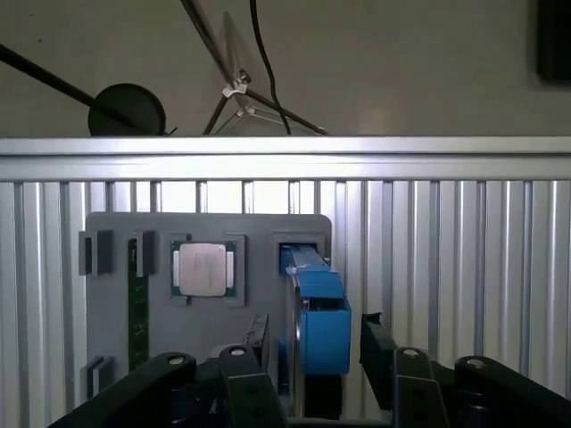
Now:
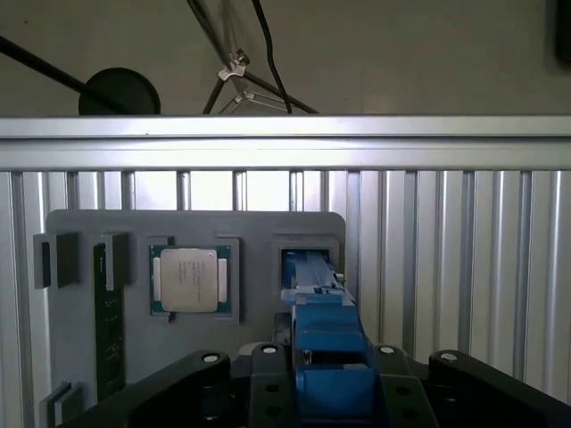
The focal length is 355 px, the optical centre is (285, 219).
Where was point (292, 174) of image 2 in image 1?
[290, 183]
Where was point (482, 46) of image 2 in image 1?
[468, 67]
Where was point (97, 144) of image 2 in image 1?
[130, 158]
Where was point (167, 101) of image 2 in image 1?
[171, 114]
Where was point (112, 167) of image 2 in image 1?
[143, 178]
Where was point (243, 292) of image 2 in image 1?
[248, 280]
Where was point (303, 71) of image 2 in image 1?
[301, 88]
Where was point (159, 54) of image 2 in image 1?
[165, 71]
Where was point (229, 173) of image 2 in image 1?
[239, 183]
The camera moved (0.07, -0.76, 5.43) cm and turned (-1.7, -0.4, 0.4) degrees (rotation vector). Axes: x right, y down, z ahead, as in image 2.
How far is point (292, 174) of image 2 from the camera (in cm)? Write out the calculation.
Match in image 1: (290, 183)
Lens distortion: small
Corrected for the turn = (290, 183) rotated by (1.7, 0.4, -0.4) degrees = (292, 172)
Parallax in y = 172 - 174 = -2 px, too small to triangulate
Depth ≈ 24.9 cm
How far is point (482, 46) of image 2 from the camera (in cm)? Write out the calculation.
Match in image 1: (468, 67)
Lens distortion: small
Corrected for the turn = (468, 67) rotated by (1.7, 0.4, -0.4) degrees = (473, 52)
Parallax in x = 473 - 482 = -9 px, too small to triangulate
Depth ≈ 103.8 cm
